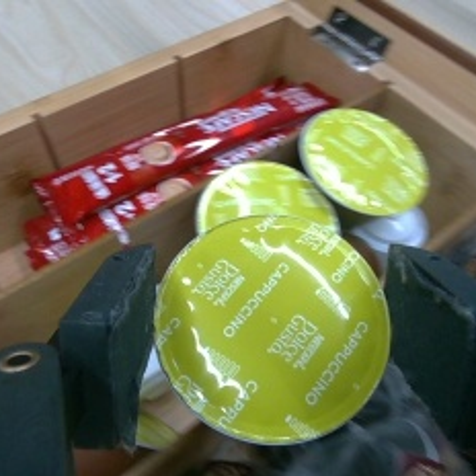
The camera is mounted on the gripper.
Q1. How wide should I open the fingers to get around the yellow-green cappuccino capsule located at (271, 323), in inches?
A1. 1.9 inches

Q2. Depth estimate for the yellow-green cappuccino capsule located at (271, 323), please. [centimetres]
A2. 9.1 centimetres

